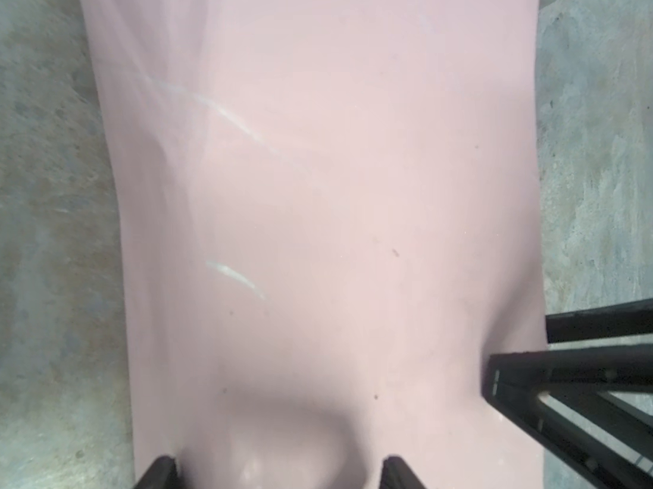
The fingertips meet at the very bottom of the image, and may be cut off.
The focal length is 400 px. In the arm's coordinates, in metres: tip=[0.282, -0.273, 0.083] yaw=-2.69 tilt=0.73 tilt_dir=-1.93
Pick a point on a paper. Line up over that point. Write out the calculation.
Paper: pixel (311, 26)
Going straight down, the gripper lands at: (280, 478)
Error right in the picture ≈ -0.001 m
Error up in the picture ≈ 0.094 m
Picture right, in the arm's axes = (cos(yaw), sin(yaw)) = (cos(-2.69), sin(-2.69)) = (-0.900, -0.436)
Picture up, in the arm's axes = (-sin(yaw), cos(yaw)) = (0.436, -0.900)
Move = error right × picture right + error up × picture up = -0.001 × (-0.900, -0.436) + 0.094 × (0.436, -0.900) = (0.042, -0.084) m
New position = tip + move = (0.282, -0.273) + (0.042, -0.084) = (0.324, -0.357) m
Distance to move = √(0.042² + (-0.084)²) = 0.094 m
Lined up already (within 0.02 m)? 0.094 ≥ 0.02, so no
